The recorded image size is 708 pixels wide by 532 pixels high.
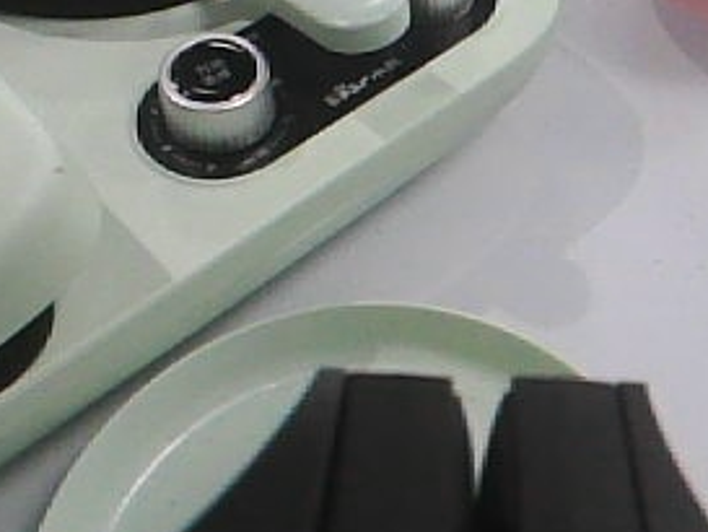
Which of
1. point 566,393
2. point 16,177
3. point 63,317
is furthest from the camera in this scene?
point 63,317

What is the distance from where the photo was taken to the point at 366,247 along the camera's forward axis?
445mm

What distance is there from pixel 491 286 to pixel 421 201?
0.143 ft

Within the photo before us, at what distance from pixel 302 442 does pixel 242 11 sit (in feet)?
1.118

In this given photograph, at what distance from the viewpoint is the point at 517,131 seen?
47.5 cm

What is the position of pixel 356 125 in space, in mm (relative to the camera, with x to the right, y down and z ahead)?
(1, -44, 398)

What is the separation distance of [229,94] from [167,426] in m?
0.101

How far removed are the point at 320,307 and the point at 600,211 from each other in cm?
11.5

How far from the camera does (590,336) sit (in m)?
0.424

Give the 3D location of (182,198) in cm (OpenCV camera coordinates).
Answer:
(-5.1, -2.0, 38.6)

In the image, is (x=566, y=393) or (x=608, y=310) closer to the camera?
(x=566, y=393)

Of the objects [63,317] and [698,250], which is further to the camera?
[698,250]

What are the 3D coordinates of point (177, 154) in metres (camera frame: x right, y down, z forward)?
(-0.053, -0.034, 0.392)

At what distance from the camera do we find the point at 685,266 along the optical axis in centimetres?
43.8

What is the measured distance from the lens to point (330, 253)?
44.3 cm

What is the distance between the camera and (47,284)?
32.8 cm

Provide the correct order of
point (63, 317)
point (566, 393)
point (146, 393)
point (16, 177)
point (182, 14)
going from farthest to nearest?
point (182, 14) → point (146, 393) → point (63, 317) → point (16, 177) → point (566, 393)

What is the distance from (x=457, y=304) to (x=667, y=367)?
73 mm

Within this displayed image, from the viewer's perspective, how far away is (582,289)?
0.434 metres

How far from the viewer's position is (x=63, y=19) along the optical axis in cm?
42.8

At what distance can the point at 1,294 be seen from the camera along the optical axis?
0.318 metres

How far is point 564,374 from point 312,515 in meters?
0.310

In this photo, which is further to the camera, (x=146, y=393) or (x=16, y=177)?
(x=146, y=393)
